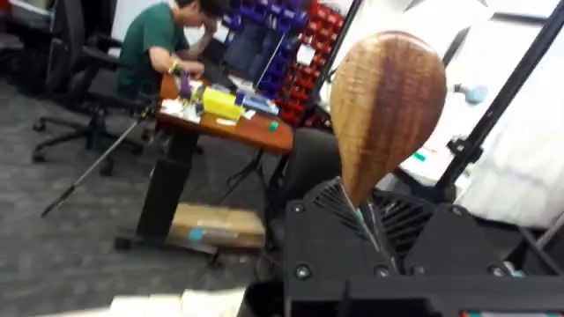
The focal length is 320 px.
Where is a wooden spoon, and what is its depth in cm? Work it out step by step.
Position in the image: (385, 111)
Edges: (336, 70), (416, 150)
Apparent size = sqrt((416 - 336)**2 + (150 - 70)**2) = 113 px
True size ~ 6.1 cm
Distance from the camera = focal length * true size / apparent size = 320 * 6.1 / 113 = 17.3 cm
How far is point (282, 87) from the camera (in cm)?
374.3
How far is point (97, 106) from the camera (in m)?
2.026
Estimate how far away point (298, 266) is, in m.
0.125
